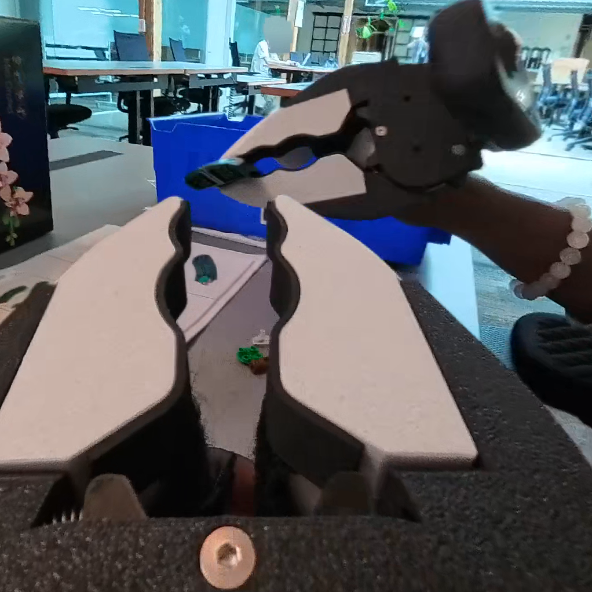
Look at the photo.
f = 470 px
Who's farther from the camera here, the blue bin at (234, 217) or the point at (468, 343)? the blue bin at (234, 217)
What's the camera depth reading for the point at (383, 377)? 7.9 centimeters
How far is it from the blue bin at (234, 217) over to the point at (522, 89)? 30.1 centimeters
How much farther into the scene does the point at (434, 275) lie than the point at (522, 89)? 24.1 centimeters
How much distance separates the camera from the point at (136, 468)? 7.1 centimeters
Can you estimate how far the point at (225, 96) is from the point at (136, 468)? 503.1 centimeters
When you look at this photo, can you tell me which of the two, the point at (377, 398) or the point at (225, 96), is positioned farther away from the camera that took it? the point at (225, 96)
